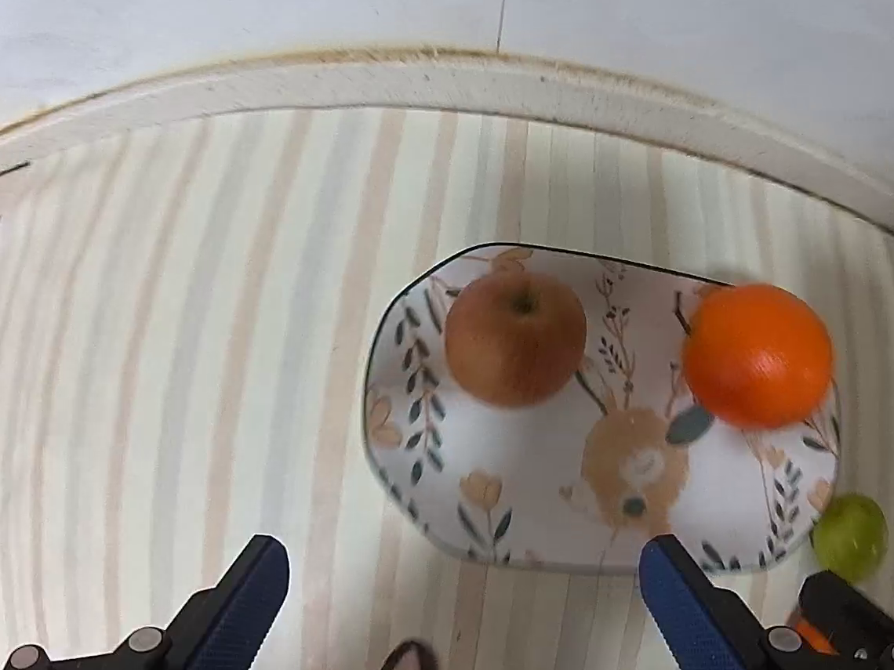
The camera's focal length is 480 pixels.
How wide is the apple seen at [517, 329] from the gripper's point of view? Tell me briefly.
About 6.1cm.
Need the farther of the floral plate and the orange seen at [756, 347] from the camera. Tell me briefly.
Probably the floral plate.
Quick one: depth of the apple seen at [517, 329]? Tell me briefly.
Maybe 18.9cm.
